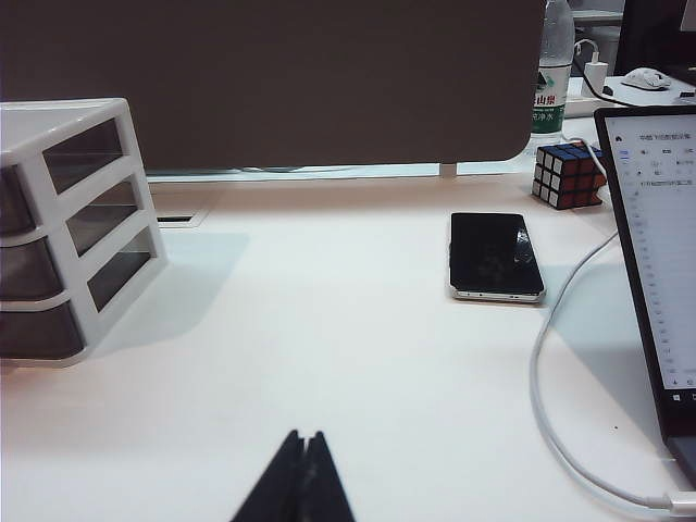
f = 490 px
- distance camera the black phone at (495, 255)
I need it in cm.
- 45.3 cm
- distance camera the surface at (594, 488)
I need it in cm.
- 25.3 cm
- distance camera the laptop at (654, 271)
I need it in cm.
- 28.1 cm
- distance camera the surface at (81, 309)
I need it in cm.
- 36.0 cm
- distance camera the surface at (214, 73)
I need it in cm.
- 60.6 cm
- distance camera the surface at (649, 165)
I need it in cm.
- 29.0 cm
